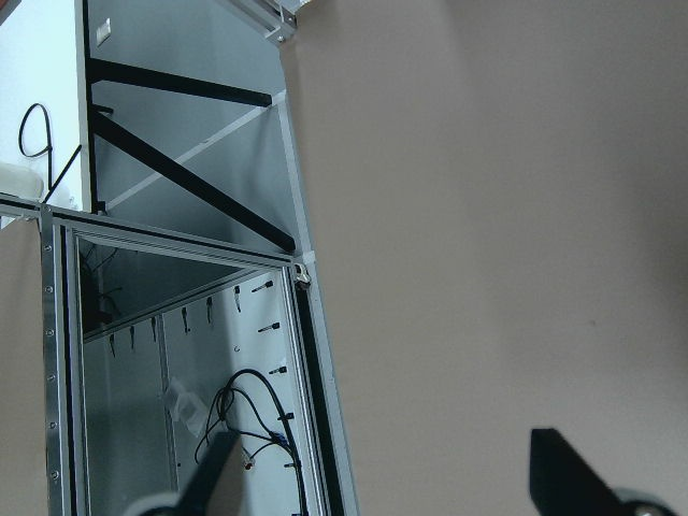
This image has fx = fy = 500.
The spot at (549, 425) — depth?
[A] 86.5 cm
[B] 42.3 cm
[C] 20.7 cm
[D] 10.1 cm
B
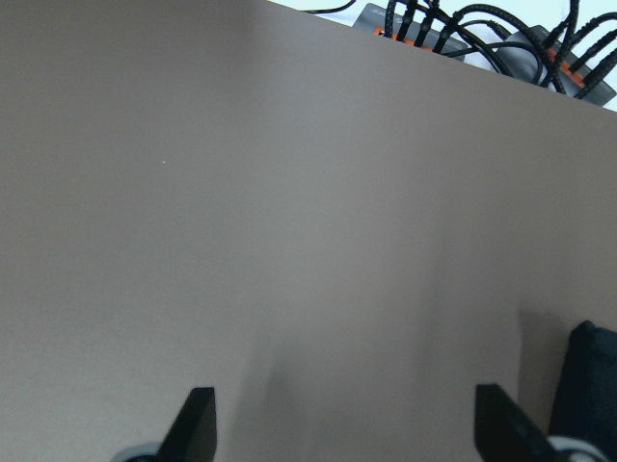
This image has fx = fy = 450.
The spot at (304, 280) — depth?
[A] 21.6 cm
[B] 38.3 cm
A
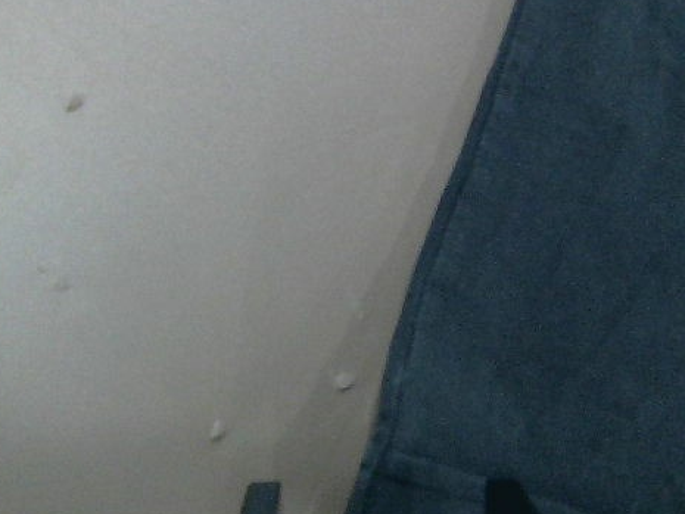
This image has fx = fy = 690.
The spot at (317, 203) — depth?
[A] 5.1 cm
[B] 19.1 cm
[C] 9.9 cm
B
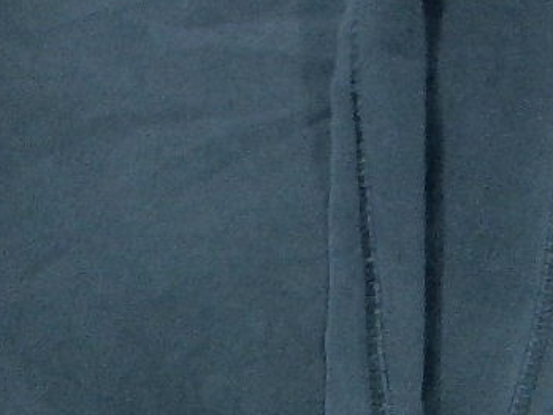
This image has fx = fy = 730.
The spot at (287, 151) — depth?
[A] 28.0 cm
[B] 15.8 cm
A
